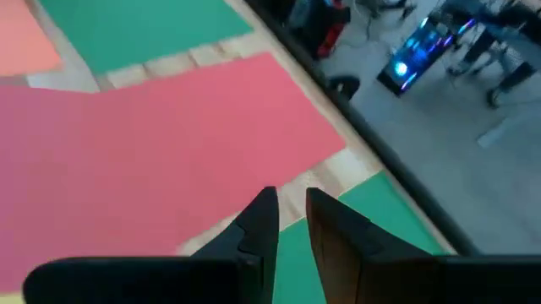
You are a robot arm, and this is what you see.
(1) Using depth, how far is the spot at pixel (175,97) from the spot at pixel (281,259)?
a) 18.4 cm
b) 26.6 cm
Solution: b) 26.6 cm
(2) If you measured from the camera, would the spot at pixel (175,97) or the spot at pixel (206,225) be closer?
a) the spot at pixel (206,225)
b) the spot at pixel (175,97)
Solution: a) the spot at pixel (206,225)
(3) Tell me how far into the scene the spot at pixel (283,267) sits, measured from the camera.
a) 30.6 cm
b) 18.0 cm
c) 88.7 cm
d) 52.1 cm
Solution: a) 30.6 cm
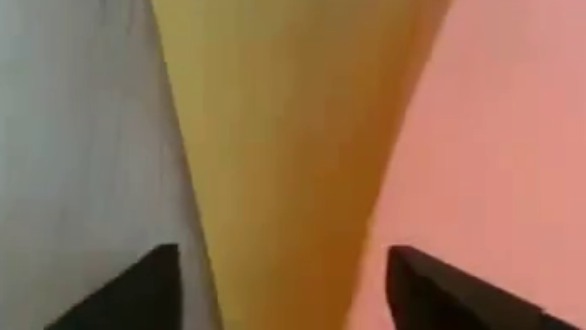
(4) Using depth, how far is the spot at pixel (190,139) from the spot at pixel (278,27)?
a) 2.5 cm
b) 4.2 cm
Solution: b) 4.2 cm
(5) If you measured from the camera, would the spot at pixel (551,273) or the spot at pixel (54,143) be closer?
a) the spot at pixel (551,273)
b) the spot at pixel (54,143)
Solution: b) the spot at pixel (54,143)
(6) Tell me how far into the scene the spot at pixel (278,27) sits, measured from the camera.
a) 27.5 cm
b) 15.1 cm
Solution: b) 15.1 cm
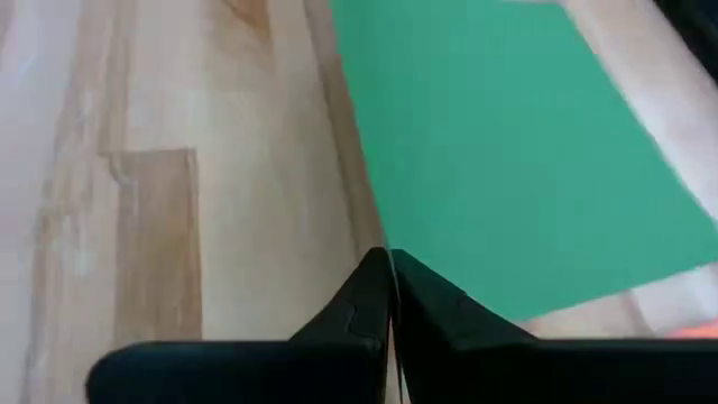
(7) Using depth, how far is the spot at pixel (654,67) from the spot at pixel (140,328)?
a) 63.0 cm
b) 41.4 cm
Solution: b) 41.4 cm
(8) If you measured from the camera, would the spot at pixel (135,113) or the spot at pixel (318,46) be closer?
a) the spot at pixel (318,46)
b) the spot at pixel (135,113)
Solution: b) the spot at pixel (135,113)
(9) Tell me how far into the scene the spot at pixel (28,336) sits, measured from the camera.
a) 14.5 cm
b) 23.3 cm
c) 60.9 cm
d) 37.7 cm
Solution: a) 14.5 cm
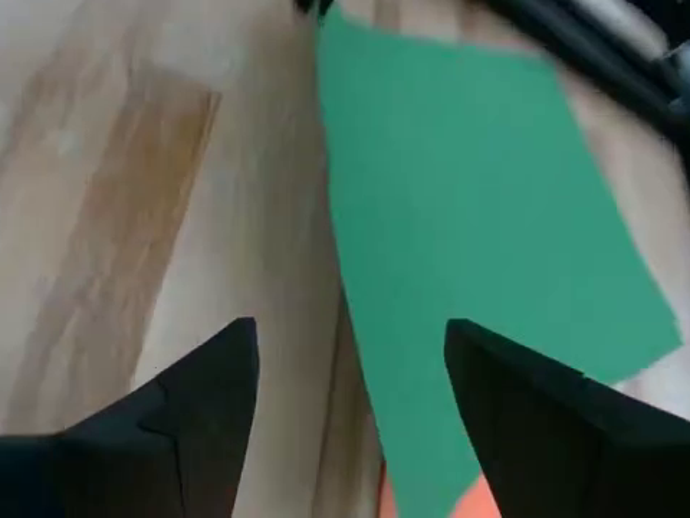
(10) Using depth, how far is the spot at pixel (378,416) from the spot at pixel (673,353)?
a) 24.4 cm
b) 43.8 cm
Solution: a) 24.4 cm
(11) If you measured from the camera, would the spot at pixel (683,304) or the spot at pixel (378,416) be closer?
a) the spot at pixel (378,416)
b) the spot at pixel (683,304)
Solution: a) the spot at pixel (378,416)
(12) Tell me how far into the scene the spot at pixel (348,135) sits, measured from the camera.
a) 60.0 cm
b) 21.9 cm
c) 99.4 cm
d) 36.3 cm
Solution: b) 21.9 cm
